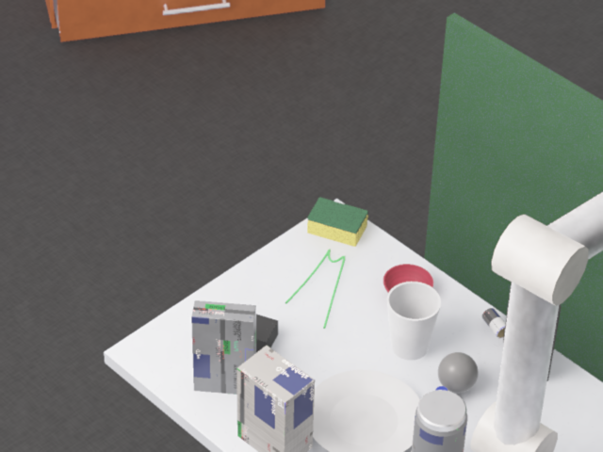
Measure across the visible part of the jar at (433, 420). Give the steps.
True size ~ 7.8 cm
Endpoints: (415, 419), (466, 424)
Size in pixels = sqrt((466 - 415)**2 + (424 - 419)**2) = 51 px
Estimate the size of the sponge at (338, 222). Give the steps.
True size ~ 10.1 cm
Endpoints: (309, 214), (364, 229)
Size in pixels = sqrt((364 - 309)**2 + (229 - 214)**2) = 57 px
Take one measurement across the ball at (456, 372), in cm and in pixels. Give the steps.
True size ~ 6.5 cm
Endpoints: (437, 372), (478, 372)
Size in pixels = 478 - 437 = 41 px
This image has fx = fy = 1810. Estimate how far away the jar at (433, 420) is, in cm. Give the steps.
Depth = focal length * true size / size in pixels = 1810 * 7.8 / 51 = 276.8 cm
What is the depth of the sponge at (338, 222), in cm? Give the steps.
Depth = focal length * true size / size in pixels = 1810 * 10.1 / 57 = 320.7 cm
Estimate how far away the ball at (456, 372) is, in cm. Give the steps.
Depth = focal length * true size / size in pixels = 1810 * 6.5 / 41 = 287.0 cm
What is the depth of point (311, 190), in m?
4.220
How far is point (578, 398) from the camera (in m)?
2.963
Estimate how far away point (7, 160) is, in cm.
427.5
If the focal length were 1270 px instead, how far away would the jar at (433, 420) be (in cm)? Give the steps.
Depth = focal length * true size / size in pixels = 1270 * 7.8 / 51 = 194.2 cm
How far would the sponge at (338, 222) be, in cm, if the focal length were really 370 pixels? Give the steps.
Depth = focal length * true size / size in pixels = 370 * 10.1 / 57 = 65.6 cm
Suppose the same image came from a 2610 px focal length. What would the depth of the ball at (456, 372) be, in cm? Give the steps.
Depth = focal length * true size / size in pixels = 2610 * 6.5 / 41 = 413.8 cm
